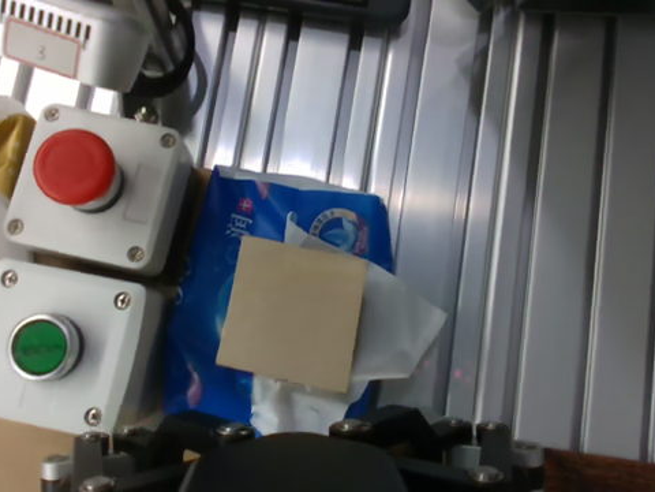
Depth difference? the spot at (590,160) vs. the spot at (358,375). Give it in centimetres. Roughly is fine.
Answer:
7
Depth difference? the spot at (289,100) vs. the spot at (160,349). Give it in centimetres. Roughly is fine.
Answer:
7
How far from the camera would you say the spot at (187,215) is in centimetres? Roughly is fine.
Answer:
35
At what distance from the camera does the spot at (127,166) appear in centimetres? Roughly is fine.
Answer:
29
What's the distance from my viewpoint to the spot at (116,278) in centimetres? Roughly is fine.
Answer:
30
